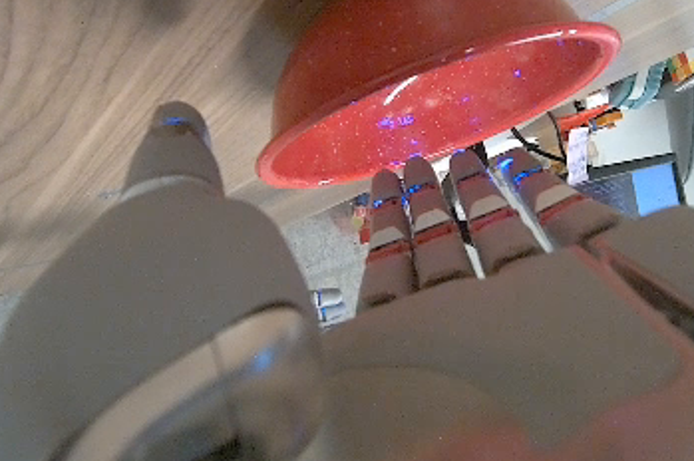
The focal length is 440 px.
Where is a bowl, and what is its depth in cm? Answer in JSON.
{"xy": [448, 48], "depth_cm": 13.0}
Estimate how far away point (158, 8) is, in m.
0.157
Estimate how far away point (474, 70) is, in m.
0.245
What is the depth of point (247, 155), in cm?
35.9
